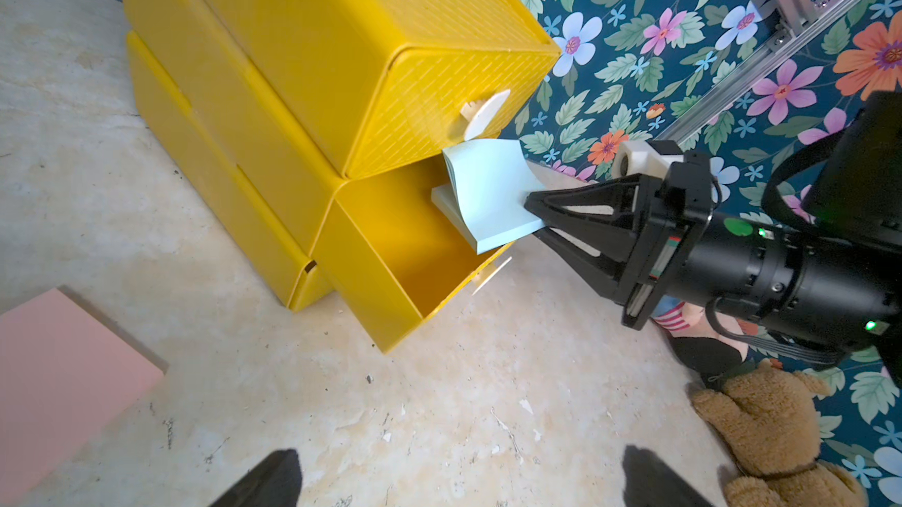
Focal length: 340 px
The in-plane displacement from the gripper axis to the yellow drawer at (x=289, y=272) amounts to 12.5 centimetres left and 2.2 centimetres down.
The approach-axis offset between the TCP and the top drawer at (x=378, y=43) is 9.2 centimetres.
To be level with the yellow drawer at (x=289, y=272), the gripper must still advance 15.4 centimetres.
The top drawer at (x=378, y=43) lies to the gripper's left.
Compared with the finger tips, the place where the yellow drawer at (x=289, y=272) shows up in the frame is higher.
